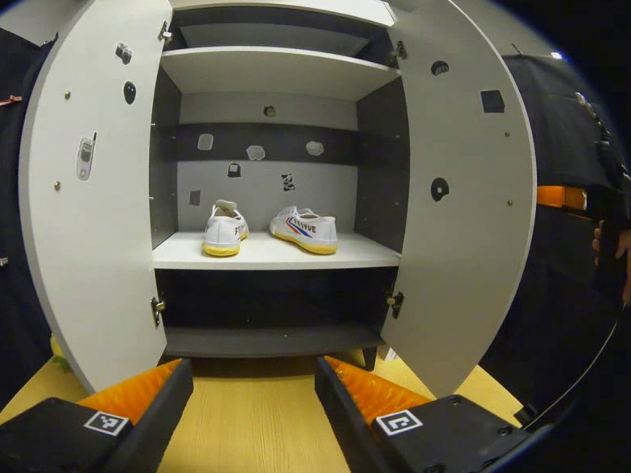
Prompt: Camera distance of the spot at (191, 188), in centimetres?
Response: 60.6

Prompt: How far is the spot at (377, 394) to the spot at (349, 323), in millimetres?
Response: 487

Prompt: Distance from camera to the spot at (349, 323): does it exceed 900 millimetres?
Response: No.

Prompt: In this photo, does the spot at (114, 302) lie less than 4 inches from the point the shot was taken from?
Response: No.

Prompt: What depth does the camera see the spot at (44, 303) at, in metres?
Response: 0.110

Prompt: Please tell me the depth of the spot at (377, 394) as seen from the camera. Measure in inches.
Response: 3.9

